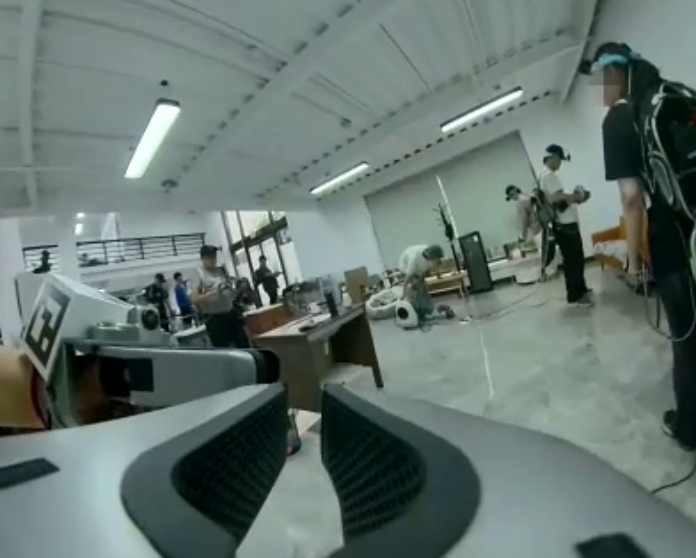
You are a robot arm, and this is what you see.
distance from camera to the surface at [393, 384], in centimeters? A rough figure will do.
Roughly 234 centimeters.
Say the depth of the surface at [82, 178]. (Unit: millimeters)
Somewhere near 2086 millimeters.
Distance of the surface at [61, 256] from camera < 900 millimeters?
no
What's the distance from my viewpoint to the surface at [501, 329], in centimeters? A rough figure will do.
It's 280 centimeters away.
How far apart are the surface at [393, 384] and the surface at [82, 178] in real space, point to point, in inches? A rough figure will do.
Just about 163 inches.
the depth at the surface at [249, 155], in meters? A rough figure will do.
3.23 meters, roughly.
